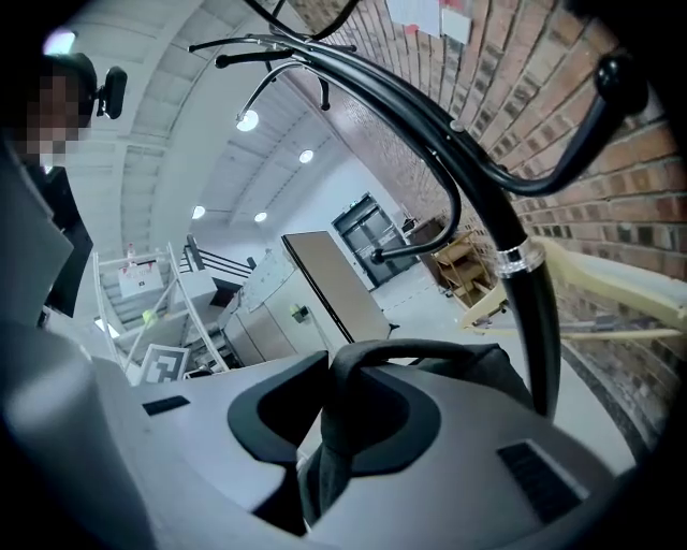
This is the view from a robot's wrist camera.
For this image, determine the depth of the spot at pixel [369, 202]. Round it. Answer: Approximately 4.9 metres
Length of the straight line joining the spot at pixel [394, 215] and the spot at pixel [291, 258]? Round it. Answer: Approximately 4.0 metres
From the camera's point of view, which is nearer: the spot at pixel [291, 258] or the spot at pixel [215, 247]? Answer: The spot at pixel [291, 258]
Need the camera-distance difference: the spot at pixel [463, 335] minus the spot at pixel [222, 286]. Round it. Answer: Approximately -2.3 metres
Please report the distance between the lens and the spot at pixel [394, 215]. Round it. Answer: Approximately 4.6 metres
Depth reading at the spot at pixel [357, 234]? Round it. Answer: Approximately 5.3 metres
